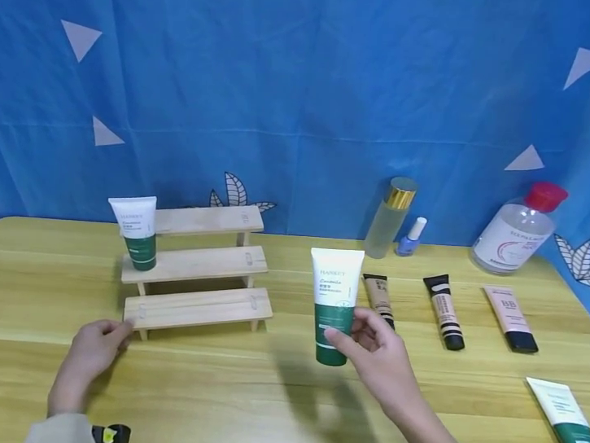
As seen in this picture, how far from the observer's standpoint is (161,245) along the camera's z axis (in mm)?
640

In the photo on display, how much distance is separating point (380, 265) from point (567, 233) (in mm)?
305

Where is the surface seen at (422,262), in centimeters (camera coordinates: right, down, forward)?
(21.5, 7.9, 72.0)

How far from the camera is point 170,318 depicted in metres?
0.515

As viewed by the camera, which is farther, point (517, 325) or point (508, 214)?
point (508, 214)

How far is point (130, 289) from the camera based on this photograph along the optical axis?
23.29 inches

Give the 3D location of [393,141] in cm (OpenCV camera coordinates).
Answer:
(14.2, -13.0, 61.1)

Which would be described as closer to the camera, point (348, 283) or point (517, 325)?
point (348, 283)

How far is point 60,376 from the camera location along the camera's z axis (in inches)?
15.35

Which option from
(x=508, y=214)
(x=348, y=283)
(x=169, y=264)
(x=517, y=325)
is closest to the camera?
(x=348, y=283)

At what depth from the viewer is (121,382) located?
18.50 inches

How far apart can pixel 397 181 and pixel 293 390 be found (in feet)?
1.206

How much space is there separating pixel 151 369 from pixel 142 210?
231 mm

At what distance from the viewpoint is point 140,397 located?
1.507 ft

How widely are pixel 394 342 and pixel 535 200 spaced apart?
38.1cm

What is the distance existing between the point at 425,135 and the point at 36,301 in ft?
2.072

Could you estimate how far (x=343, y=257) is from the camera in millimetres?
423

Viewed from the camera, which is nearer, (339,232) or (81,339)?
(81,339)

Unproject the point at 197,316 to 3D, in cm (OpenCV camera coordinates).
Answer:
(-13.3, 14.4, 52.4)

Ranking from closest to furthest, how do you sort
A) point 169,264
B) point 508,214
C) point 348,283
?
1. point 348,283
2. point 169,264
3. point 508,214

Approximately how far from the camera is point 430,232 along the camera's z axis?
0.736 metres

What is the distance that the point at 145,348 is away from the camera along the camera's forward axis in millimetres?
508

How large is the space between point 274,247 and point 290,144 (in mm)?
263
